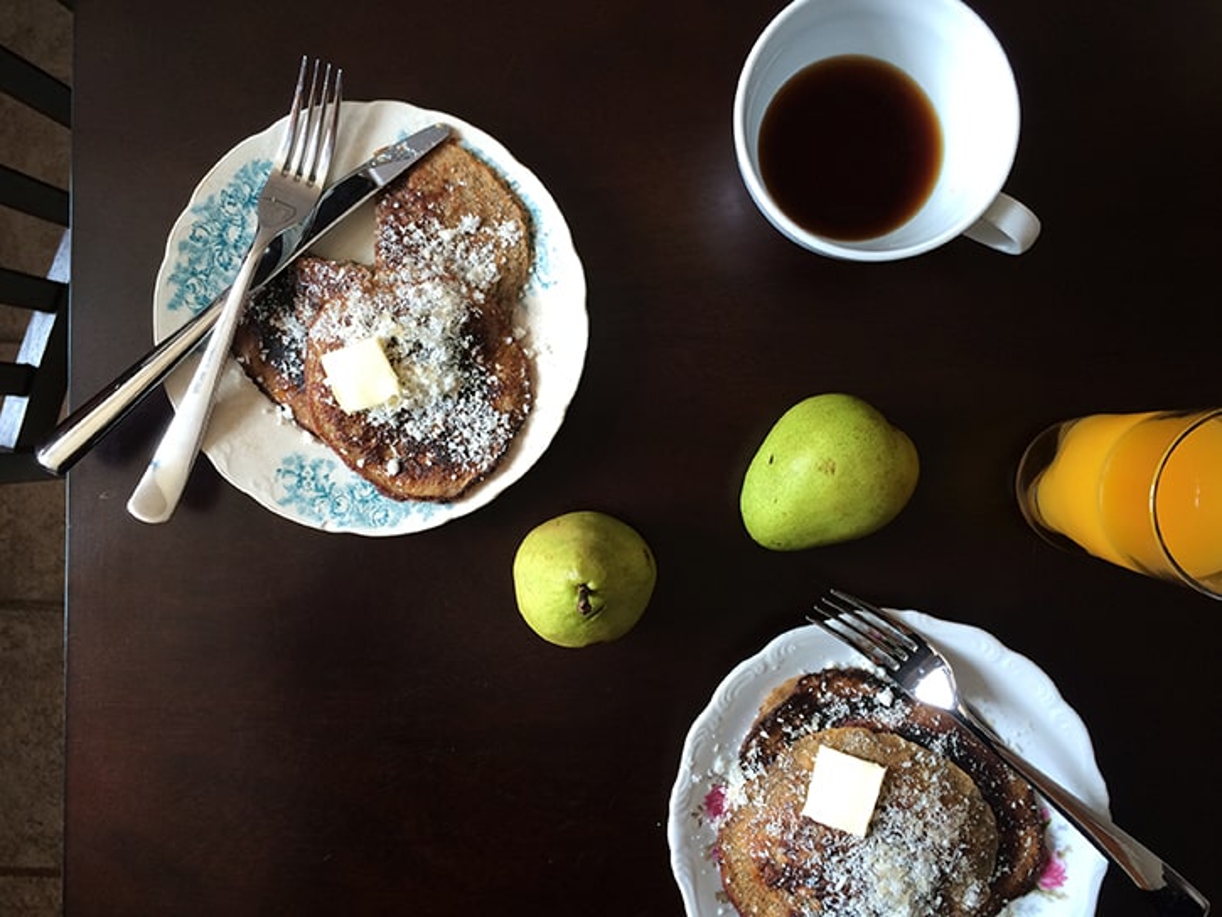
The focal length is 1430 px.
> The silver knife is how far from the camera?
58.9 centimeters from the camera.
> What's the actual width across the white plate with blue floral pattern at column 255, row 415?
18.1 centimeters
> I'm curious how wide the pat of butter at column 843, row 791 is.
Just about 3.1 centimeters.
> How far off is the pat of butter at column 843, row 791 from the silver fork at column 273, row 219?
About 33.3 centimeters.
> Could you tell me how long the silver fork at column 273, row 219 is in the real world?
It's about 20.3 centimeters long.
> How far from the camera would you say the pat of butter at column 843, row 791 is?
The camera is 58.4 centimeters from the pat of butter at column 843, row 791.
